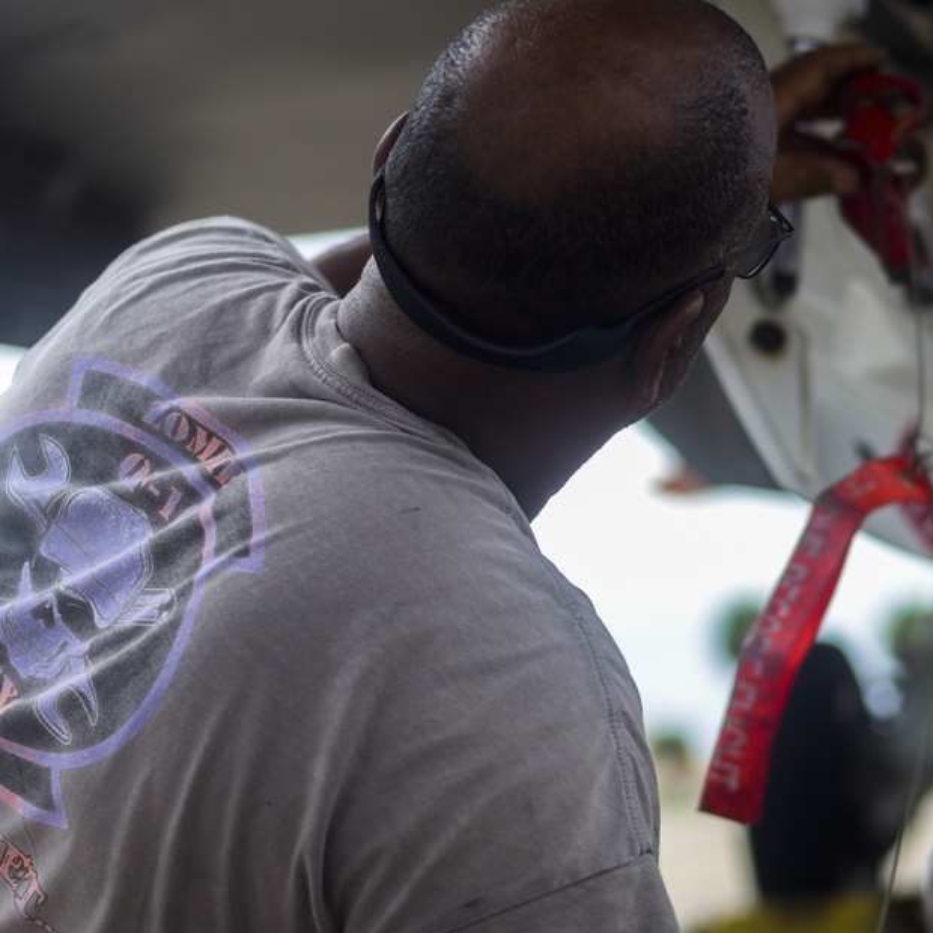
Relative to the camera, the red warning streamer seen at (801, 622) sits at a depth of 213 centimeters.
